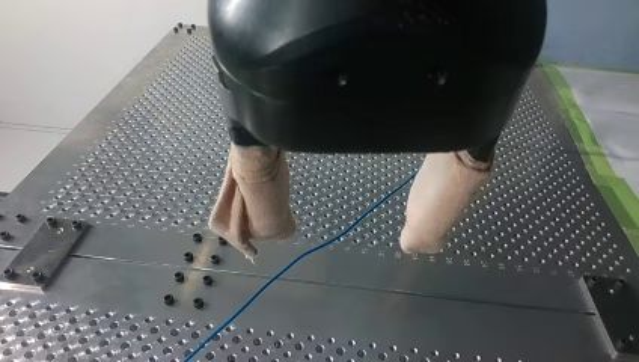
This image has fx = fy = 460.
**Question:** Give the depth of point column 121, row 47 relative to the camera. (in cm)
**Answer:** 155.9 cm

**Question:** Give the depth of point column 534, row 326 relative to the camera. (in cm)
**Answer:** 47.5 cm

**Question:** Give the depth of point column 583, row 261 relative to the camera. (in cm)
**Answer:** 55.2 cm

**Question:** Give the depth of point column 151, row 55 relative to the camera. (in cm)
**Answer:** 92.8 cm

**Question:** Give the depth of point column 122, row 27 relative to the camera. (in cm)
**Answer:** 151.2 cm

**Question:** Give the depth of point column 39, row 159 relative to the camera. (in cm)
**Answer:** 172.2 cm

